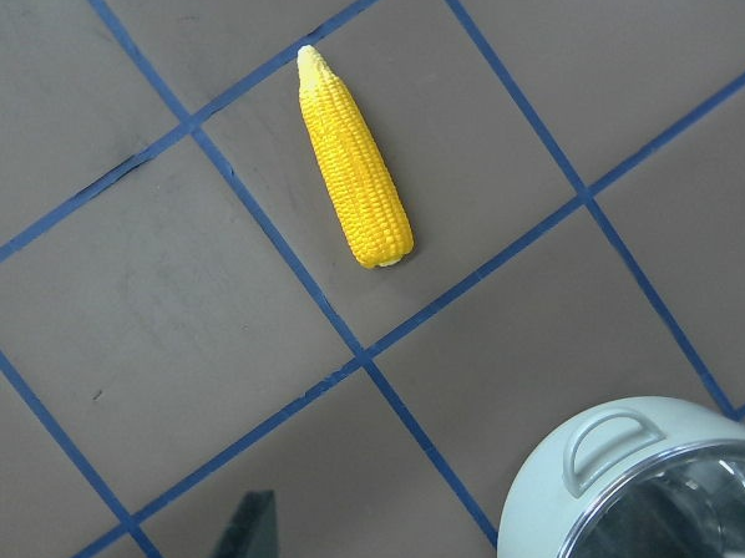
Which direction, right or left in the image, do you nudge the corn to move it farther from the lid? Format: JSON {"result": "left"}
Which of the gripper's sides, left or right, faces the lid from the wrist camera's view? Format: JSON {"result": "right"}
